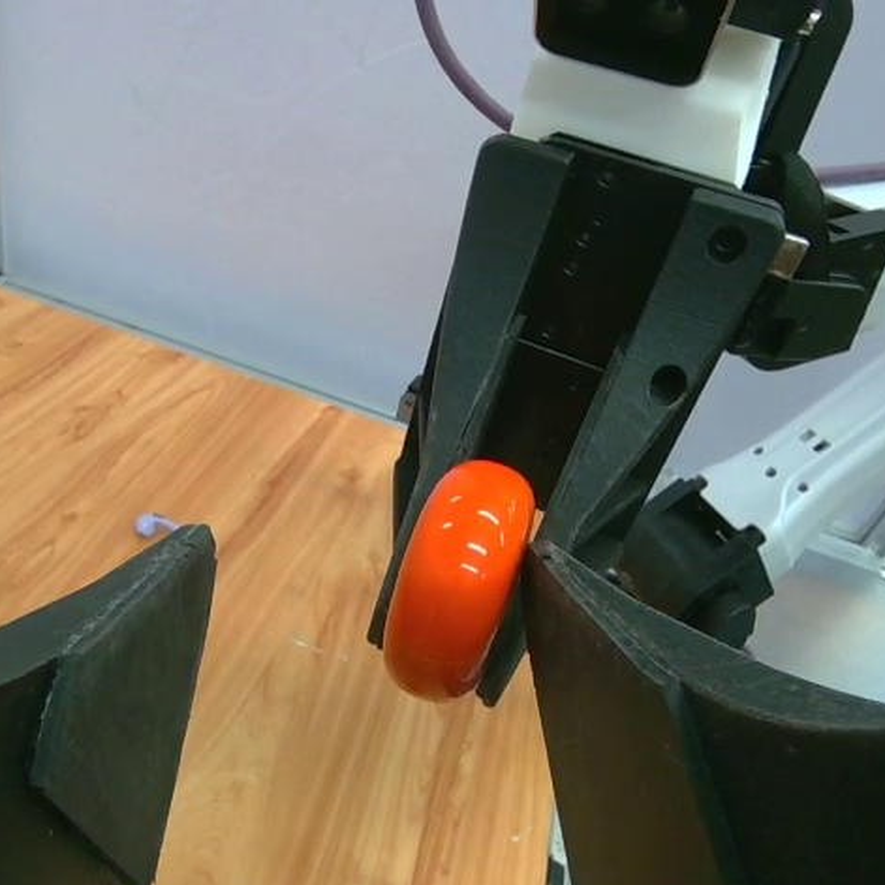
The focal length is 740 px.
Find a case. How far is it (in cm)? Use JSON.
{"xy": [461, 575], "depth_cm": 12.8}
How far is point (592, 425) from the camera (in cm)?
16.9
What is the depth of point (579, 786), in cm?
10.2
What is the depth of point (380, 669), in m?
0.48
